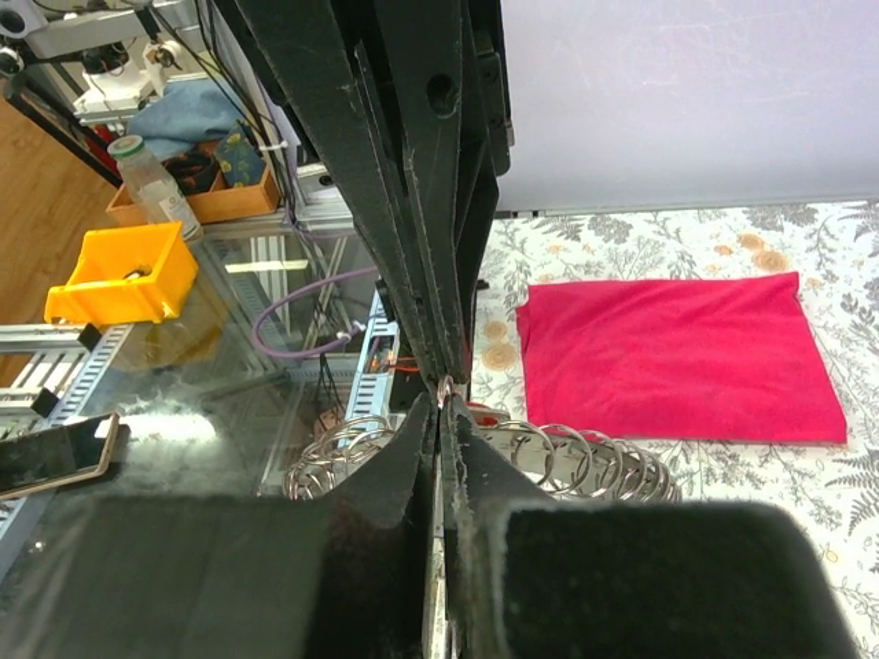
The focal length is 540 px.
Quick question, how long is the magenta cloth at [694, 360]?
11.6 inches.
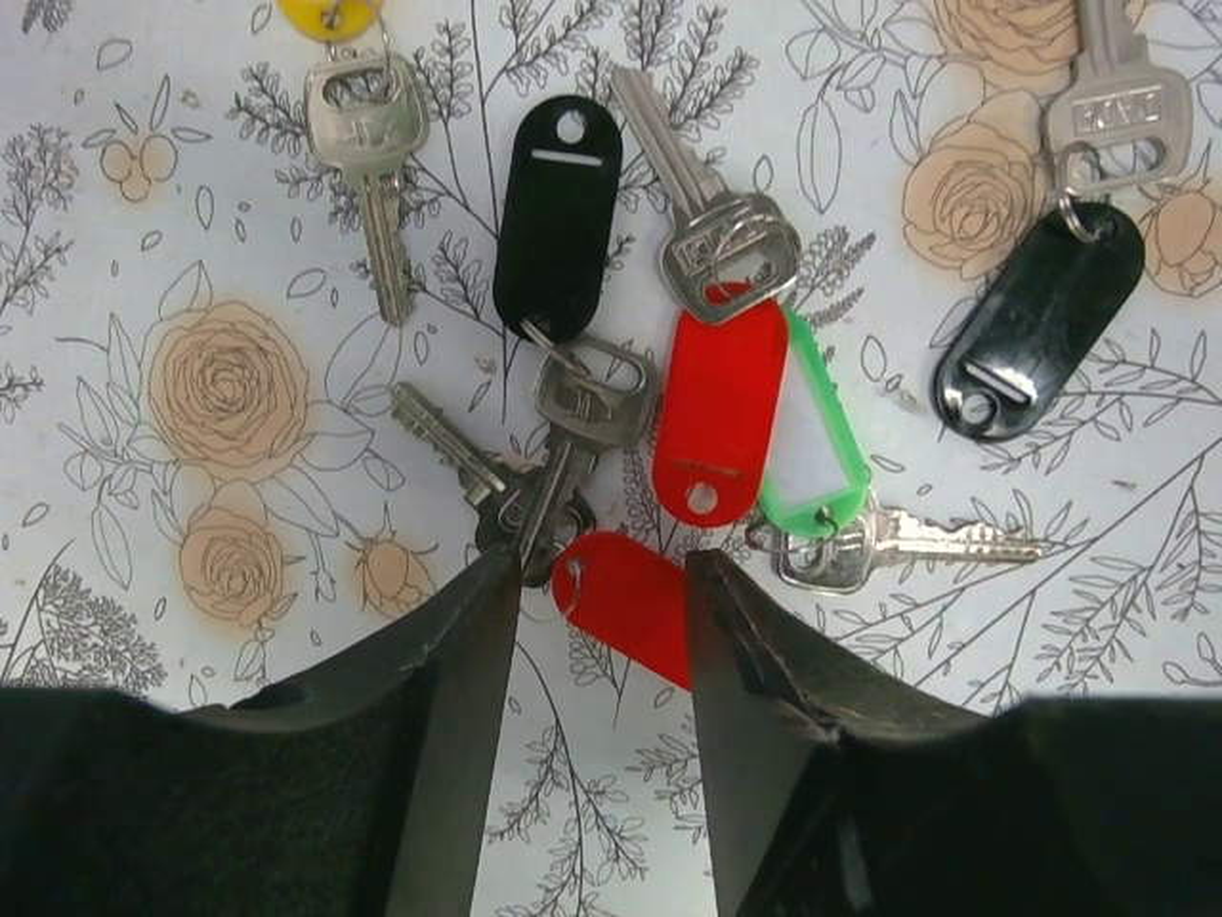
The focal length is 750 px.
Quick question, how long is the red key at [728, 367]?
1.6 inches.
